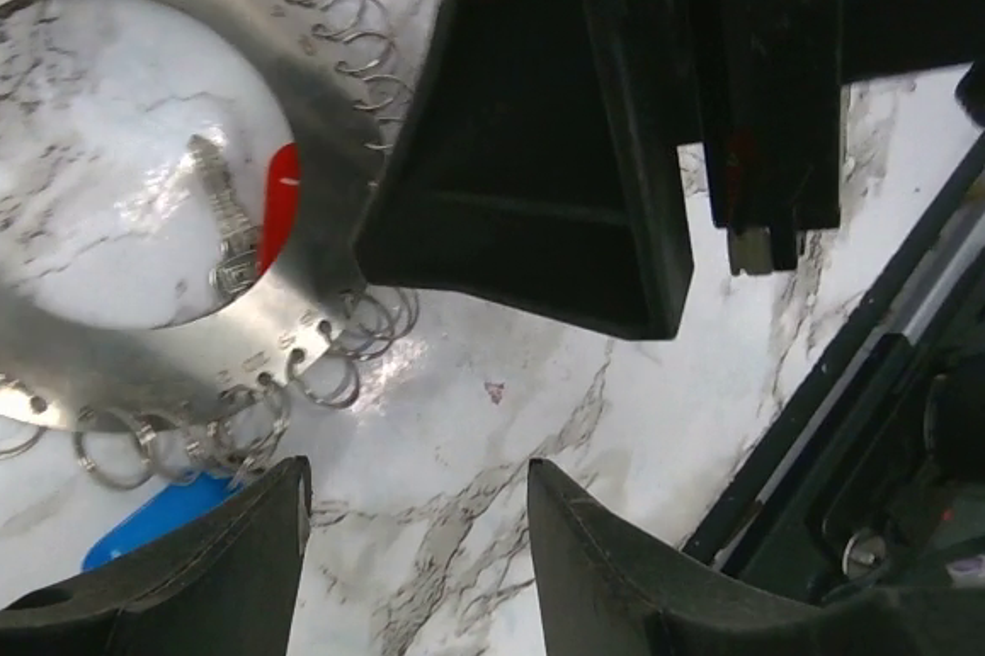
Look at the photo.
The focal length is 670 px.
For the blue-tagged key at pixel (x=181, y=503) to be kept by the crop, which half of the frame should be trimmed off, right or left?
(1) right
(2) left
(1)
Which thirds line would the blue-tagged key at pixel (x=181, y=503) have to cross the centre of the frame to reach: right or left?
(1) left
(2) right
(2)
In a NumPy image array indexed as img[row, col] with row 0 at the top, is the row index of the red-tagged key at pixel (x=283, y=175) larger than that of the blue-tagged key at pixel (x=181, y=503)?
(1) no
(2) yes
(1)
